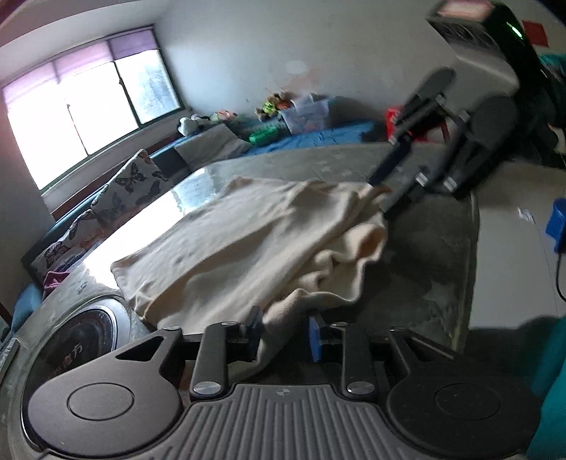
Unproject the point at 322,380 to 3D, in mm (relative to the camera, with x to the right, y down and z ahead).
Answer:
(22, 78, 142)

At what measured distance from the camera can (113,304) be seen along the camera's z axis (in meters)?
0.294

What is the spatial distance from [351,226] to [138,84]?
331.5 centimetres

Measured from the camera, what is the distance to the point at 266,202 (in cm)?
35.4

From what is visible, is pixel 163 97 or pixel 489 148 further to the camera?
pixel 163 97

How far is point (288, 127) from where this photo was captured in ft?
6.757

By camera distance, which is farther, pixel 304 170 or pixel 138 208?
pixel 138 208

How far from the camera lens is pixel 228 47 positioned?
2017 millimetres

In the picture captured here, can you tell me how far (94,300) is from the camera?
0.315 metres

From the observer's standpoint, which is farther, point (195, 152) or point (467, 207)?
point (195, 152)

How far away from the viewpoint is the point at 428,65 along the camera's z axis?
52.45 inches

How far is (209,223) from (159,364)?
0.316 meters

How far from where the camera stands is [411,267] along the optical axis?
0.192 m

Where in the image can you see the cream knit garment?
(247, 226)

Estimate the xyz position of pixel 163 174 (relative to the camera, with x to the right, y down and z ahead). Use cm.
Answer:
(-99.1, -60.8, 192.6)

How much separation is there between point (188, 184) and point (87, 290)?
0.387 m

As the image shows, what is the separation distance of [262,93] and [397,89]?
4.197ft

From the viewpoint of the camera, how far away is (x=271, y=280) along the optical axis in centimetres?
19.3
